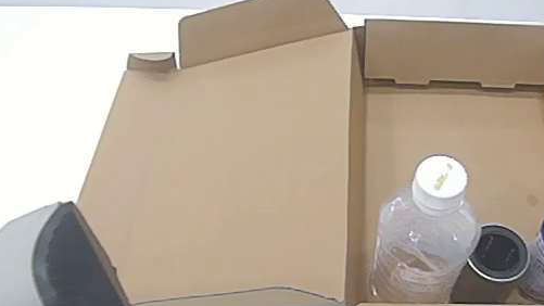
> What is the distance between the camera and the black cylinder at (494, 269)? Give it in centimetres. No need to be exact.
41 centimetres
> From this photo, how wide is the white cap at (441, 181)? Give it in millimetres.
30 millimetres
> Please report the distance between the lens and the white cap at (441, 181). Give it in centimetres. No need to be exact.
30 centimetres
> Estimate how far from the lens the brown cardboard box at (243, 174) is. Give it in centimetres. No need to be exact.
47 centimetres
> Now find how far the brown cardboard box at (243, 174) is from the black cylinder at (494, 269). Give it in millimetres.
234 millimetres
